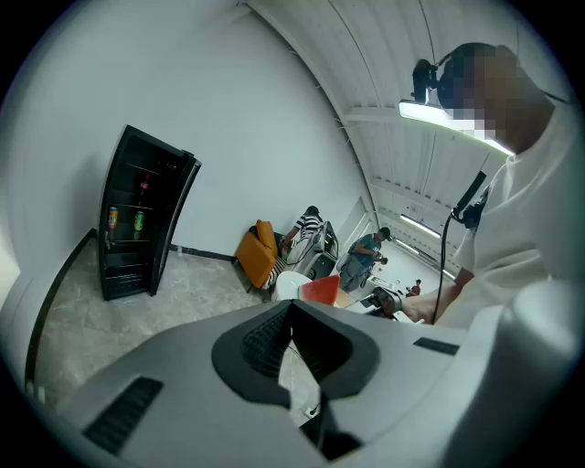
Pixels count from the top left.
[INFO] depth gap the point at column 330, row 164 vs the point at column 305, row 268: 3.2ft.
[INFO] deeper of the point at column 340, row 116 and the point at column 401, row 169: The point at column 401, row 169.
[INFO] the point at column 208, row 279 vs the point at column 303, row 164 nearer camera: The point at column 208, row 279.
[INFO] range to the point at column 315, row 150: 5.9ft.
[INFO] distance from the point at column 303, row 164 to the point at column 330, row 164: 1.9ft.
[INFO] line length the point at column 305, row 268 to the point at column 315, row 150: 5.4ft.
